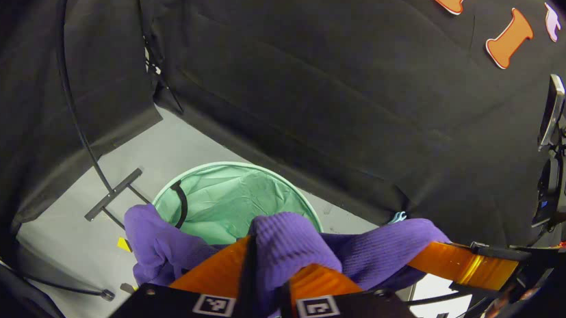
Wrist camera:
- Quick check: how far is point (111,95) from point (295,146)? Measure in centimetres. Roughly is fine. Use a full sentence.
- Taking depth into account, point (111,95) and point (295,146) are 72 cm apart.
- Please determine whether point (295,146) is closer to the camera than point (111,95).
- nope
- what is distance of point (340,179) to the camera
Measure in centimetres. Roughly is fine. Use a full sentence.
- From the lens, point (340,179) is about 93 cm away.
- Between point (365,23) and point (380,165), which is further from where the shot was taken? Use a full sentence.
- Between point (380,165) and point (365,23), the greater distance from the camera belongs to point (380,165).
